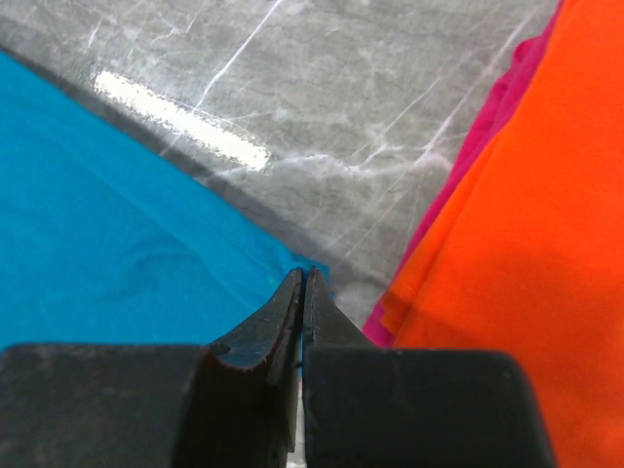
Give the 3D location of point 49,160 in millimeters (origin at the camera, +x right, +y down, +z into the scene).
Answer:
(-159, -42, 224)

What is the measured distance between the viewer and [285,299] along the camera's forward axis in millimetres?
109

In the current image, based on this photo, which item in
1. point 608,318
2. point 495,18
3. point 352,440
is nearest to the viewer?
point 352,440

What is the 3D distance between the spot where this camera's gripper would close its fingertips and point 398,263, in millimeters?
86

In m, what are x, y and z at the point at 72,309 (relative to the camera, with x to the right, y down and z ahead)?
(-0.146, 0.046, 0.224)

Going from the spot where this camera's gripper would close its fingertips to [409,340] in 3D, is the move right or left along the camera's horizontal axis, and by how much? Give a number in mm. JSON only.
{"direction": "right", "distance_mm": 48}

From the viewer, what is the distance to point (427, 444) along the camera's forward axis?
29 millimetres

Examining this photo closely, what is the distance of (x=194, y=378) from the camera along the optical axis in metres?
0.033

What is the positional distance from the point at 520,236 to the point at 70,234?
0.241 metres

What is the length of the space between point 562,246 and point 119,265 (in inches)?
9.07

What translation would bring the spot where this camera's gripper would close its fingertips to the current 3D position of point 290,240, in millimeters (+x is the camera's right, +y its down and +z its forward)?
(-12, -14, 73)

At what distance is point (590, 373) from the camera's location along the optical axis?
16.4 centimetres

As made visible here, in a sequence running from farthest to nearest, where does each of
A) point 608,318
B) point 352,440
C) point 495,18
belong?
point 495,18 > point 608,318 > point 352,440

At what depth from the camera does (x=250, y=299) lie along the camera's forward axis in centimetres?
21.4

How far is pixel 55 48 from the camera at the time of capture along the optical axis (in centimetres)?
22.4

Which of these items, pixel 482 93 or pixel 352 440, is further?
pixel 482 93

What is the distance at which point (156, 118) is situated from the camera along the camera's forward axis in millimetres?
223

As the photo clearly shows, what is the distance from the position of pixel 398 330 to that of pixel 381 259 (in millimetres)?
44

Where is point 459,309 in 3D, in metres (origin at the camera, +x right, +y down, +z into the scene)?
(0.065, 0.036, 0.178)

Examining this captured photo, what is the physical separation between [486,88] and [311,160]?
0.104 metres

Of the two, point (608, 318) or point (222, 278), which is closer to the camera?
point (608, 318)

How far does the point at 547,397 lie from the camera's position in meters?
0.168

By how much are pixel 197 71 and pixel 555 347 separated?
23.2 cm

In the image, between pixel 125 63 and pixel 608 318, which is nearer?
pixel 608 318

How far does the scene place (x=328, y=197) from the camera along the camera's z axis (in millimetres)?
219

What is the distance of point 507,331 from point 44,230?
0.257 meters

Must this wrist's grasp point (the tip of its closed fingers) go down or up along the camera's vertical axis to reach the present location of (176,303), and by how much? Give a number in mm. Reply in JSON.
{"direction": "down", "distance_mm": 23}
